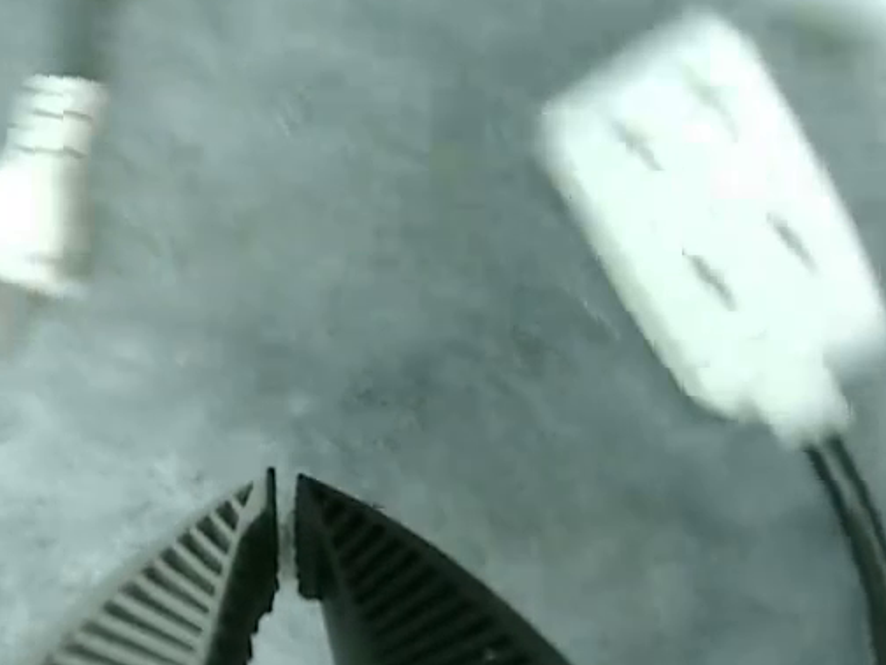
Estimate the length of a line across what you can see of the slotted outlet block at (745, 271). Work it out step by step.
True span ≈ 6.6 cm
Edge pixels: (619, 55), (838, 430)
Span in the image = sqrt((838 - 619)^2 + (430 - 55)^2) = 434 px
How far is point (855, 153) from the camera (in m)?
0.119
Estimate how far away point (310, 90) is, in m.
0.127
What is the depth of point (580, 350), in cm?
12.6
